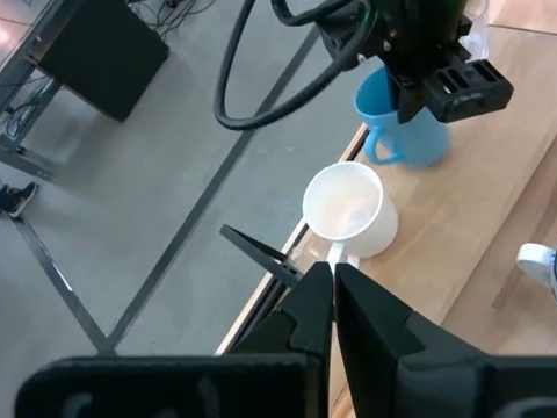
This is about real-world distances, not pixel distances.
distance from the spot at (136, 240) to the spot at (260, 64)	117.3 centimeters
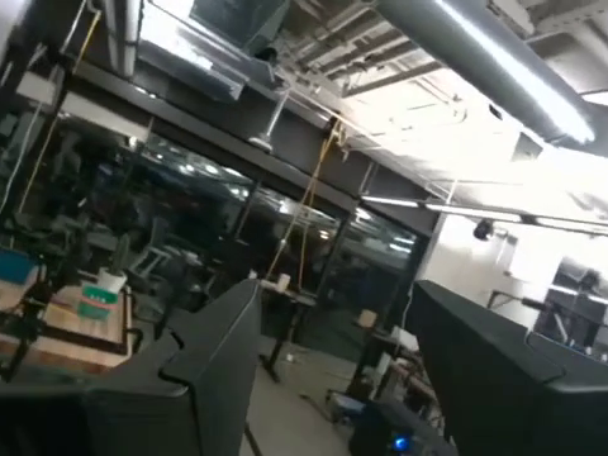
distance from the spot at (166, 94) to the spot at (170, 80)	12.8 centimeters
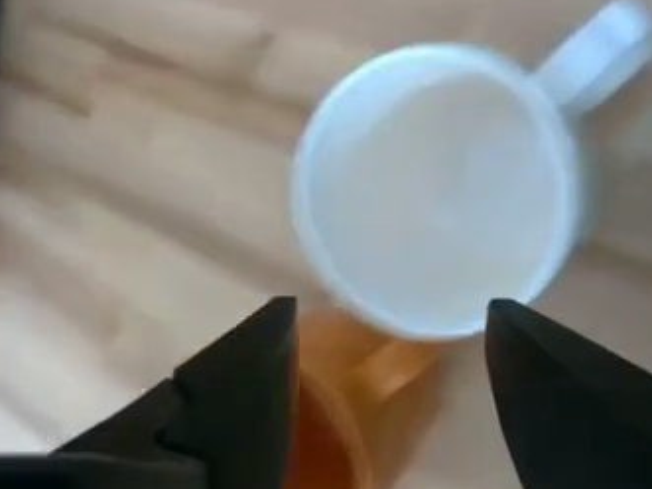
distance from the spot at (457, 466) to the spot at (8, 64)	36.0 centimeters
